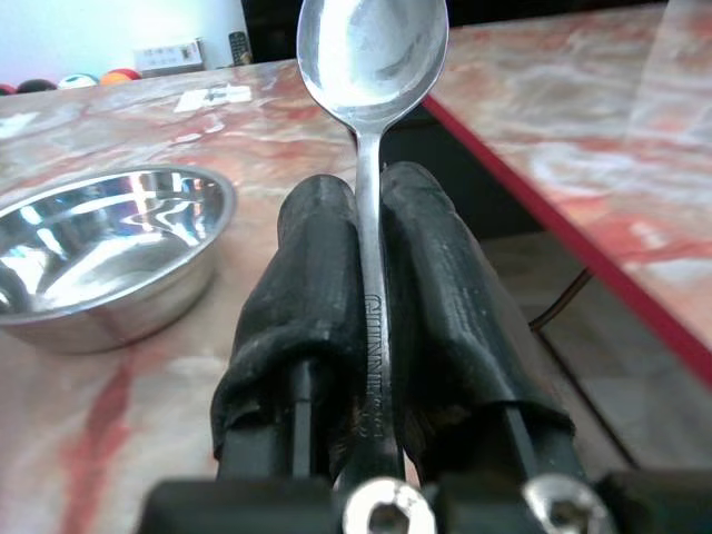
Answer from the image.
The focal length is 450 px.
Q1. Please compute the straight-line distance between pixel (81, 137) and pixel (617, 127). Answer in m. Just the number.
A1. 0.581

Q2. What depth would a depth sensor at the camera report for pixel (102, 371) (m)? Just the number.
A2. 0.220

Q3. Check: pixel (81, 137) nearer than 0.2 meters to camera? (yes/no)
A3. no

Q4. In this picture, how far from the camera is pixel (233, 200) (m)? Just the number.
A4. 0.243

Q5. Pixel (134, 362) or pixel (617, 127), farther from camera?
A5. pixel (617, 127)

